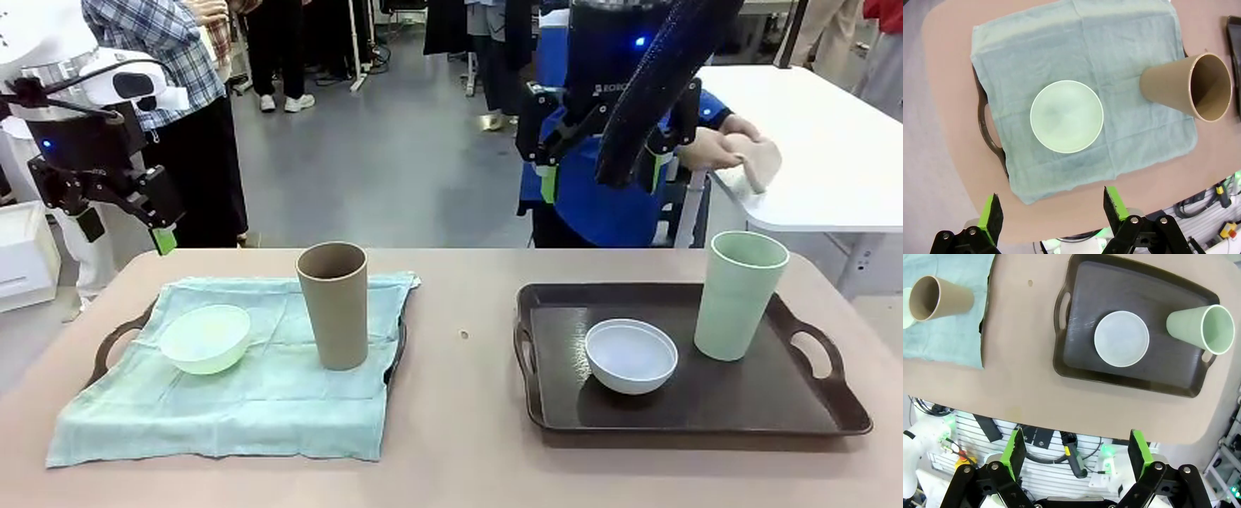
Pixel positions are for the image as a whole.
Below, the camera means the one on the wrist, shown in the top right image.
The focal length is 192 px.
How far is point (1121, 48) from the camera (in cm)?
31.7
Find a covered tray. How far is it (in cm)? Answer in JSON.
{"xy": [983, 123], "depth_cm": 31.7}
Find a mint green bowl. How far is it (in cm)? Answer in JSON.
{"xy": [1067, 117], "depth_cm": 34.0}
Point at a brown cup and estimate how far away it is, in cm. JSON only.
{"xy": [1183, 87], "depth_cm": 18.9}
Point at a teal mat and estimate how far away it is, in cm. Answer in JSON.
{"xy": [1114, 53], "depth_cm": 31.9}
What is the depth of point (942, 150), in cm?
120.6
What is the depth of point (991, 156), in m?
0.365
